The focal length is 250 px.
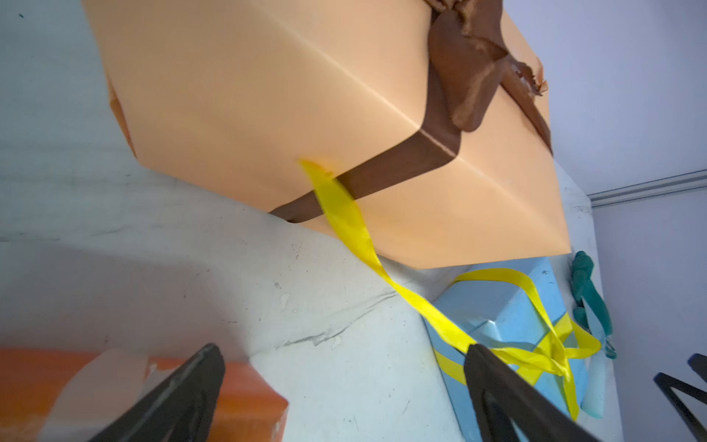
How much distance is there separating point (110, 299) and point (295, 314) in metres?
0.108

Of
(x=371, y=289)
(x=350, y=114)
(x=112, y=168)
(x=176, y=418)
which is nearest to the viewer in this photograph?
(x=176, y=418)

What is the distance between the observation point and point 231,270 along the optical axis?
171mm

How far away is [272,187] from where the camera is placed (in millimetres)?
145

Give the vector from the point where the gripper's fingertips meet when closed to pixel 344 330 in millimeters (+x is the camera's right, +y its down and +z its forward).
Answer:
(-3, 38, 112)

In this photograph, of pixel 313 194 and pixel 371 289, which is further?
pixel 371 289

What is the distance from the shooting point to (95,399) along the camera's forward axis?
77 mm

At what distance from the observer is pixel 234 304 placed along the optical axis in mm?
168

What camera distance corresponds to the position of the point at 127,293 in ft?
0.461

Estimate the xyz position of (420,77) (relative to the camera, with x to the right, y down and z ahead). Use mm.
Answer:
(27, -48, 91)

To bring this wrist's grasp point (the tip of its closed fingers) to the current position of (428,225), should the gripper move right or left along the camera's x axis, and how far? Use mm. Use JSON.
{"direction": "right", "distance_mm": 49}

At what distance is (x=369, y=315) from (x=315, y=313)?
0.178ft

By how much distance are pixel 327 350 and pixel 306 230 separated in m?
0.091

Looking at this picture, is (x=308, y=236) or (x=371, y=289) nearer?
(x=308, y=236)

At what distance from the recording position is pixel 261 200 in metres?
0.165

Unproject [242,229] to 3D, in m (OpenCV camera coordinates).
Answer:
(-0.076, 0.008, 0.180)

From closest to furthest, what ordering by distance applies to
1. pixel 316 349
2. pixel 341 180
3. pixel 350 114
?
pixel 350 114, pixel 341 180, pixel 316 349

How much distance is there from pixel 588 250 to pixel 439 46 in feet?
2.457

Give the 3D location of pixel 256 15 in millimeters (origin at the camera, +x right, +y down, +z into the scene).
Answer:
(-24, -50, 65)

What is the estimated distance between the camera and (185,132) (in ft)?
0.373

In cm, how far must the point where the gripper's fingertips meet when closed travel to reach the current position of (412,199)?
7.6

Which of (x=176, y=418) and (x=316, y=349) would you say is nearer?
(x=176, y=418)

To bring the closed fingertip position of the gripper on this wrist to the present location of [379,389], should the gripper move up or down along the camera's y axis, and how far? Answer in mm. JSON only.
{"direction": "down", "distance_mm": 89}

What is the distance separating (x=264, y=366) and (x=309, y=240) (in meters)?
0.089

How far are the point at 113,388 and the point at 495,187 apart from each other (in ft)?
0.530

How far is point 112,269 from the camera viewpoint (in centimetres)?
13.9

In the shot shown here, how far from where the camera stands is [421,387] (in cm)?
24.0
